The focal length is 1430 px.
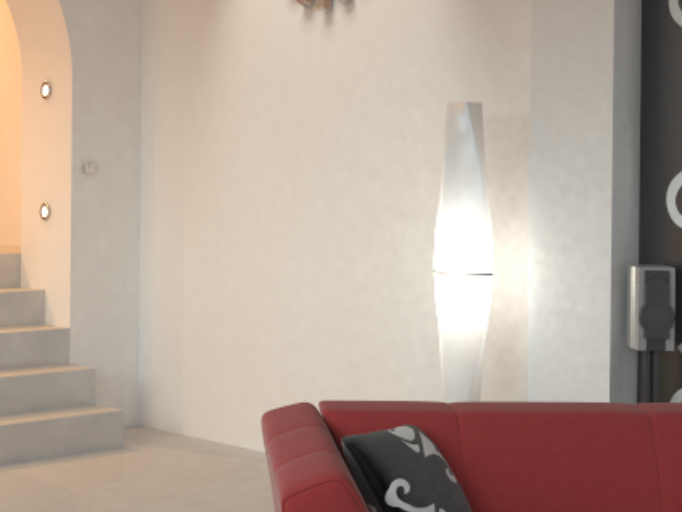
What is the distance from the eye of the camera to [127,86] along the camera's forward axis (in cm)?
818

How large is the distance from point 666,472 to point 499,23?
104 inches

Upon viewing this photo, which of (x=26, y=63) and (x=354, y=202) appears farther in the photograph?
(x=26, y=63)

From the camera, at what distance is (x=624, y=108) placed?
5.92 m

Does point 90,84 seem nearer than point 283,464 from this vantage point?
No

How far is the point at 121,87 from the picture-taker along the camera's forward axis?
8150 millimetres

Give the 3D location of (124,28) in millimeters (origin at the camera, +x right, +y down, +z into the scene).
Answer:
(-1251, -1318, 8144)

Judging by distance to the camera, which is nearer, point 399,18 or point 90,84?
point 399,18

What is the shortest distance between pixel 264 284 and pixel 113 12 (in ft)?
6.11

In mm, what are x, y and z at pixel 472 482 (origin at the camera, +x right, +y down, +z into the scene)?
(388, 677, 4376)

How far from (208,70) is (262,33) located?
47cm

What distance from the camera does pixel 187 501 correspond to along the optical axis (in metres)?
6.40

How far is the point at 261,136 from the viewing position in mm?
7563

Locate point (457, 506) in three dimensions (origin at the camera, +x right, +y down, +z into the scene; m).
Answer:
(0.33, 0.72, 4.18)

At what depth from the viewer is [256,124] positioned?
759cm

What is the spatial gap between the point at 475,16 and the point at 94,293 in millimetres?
2838

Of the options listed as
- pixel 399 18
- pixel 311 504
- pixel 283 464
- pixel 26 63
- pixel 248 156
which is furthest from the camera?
pixel 26 63

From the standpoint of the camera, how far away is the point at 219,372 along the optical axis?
785 centimetres

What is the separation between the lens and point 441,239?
20.0ft

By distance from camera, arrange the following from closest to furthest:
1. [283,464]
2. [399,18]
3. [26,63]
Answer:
[283,464] < [399,18] < [26,63]

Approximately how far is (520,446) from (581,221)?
69.4 inches

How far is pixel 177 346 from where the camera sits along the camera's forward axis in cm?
809

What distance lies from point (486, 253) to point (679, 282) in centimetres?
78
